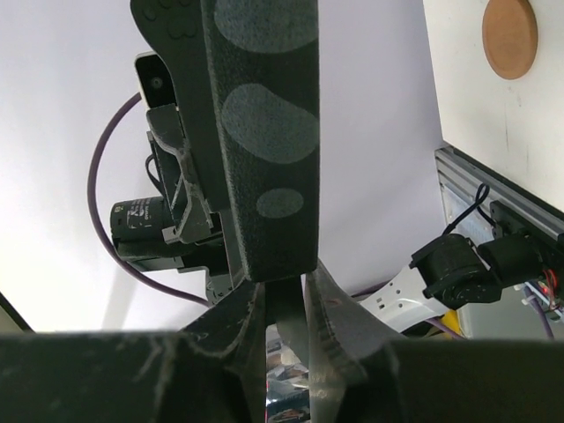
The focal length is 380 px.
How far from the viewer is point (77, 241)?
2.547 ft

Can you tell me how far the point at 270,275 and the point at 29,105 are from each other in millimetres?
713

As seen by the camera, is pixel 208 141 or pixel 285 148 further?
pixel 208 141

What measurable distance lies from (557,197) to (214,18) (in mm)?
452

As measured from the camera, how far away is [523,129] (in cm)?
42.4

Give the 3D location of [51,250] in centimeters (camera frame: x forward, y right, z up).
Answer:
(78.3, -46.8, -8.0)

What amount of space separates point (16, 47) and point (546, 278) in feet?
2.715

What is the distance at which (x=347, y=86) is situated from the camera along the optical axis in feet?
2.239

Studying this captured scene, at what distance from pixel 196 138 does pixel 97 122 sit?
0.566 m

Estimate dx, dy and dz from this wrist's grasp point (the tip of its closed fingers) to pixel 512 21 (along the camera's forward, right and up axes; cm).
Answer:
(22.7, 23.0, 21.2)

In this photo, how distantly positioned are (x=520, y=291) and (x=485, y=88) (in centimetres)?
28.1

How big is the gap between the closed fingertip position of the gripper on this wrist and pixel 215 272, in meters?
0.234

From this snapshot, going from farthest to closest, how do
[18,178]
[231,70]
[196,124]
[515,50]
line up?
1. [18,178]
2. [515,50]
3. [196,124]
4. [231,70]

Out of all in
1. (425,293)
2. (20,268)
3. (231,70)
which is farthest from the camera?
(20,268)

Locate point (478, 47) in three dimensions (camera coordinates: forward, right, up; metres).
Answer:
(0.464, 0.245, 0.204)

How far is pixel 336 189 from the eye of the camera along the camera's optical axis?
2.551 ft

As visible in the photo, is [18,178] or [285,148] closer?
[285,148]

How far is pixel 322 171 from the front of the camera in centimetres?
75.9

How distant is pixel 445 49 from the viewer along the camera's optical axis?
559 mm

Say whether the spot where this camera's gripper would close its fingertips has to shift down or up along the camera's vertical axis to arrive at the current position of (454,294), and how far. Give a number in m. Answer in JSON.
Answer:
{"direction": "down", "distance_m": 0.084}

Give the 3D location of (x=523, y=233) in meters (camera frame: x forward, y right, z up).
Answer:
(0.479, 0.313, -0.028)

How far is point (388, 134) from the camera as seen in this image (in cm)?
72.6

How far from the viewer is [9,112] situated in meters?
0.652

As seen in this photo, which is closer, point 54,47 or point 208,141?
point 208,141

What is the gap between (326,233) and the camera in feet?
2.713

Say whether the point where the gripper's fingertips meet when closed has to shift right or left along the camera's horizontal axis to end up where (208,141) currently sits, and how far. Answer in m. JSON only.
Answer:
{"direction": "left", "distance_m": 0.039}

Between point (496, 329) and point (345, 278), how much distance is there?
377mm
